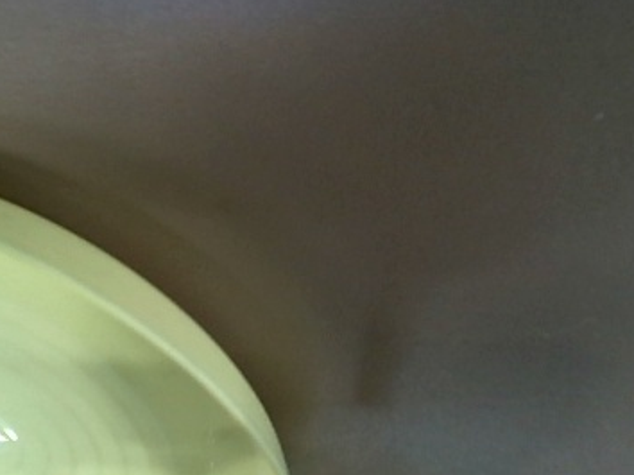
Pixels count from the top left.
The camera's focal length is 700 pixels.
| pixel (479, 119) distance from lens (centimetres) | 11 |
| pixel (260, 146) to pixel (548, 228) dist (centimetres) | 5 |
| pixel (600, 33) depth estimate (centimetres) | 10 |
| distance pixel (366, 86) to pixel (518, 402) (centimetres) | 8 |
